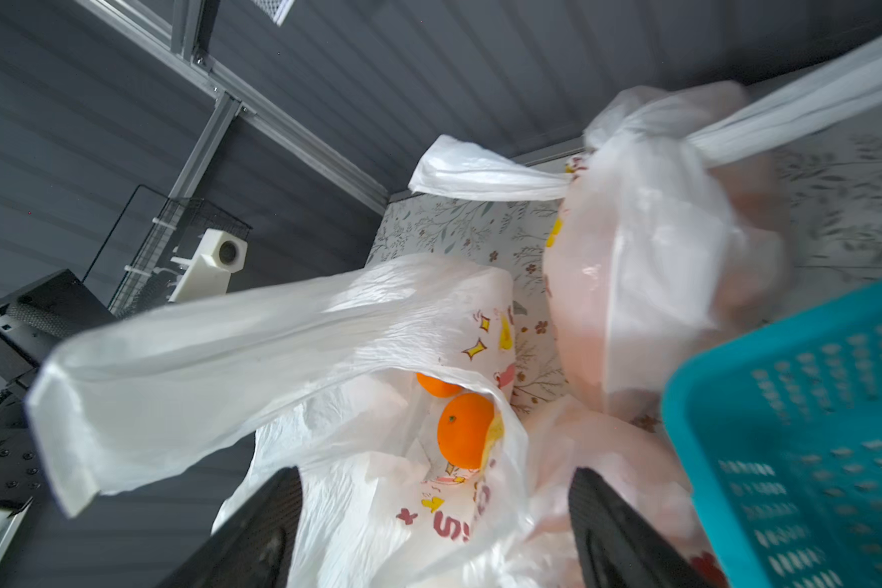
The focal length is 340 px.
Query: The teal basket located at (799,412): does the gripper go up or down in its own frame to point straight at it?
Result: It's down.
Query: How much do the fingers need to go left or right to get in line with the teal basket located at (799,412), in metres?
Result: Close to 0.228 metres to the right.
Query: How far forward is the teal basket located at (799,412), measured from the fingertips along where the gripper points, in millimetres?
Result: Roughly 100 millimetres ahead of the tips.
